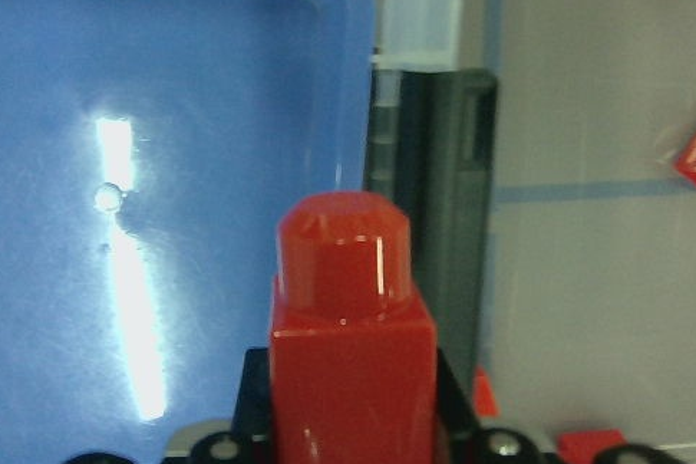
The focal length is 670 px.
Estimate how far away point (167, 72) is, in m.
0.35
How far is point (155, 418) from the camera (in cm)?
37.6
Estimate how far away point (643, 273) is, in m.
0.39
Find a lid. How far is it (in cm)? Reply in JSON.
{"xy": [82, 117], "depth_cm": 34.7}
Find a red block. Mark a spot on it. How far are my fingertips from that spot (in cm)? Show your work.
Where the fingertips would meet: at (343, 388), depth ≈ 16.0 cm
Red block: at (353, 329), depth ≈ 12.3 cm
Forward = object depth - fingertip depth = 12.3 - 16.0 = -3.7 cm
Right of the fingertips ≈ -0.1 cm
Down from the fingertips ≈ -2.4 cm
Total distance = √(forward² + right² + down²) = √((-3.7)² + (-0.1)² + (-2.4)²) = 4.4 cm
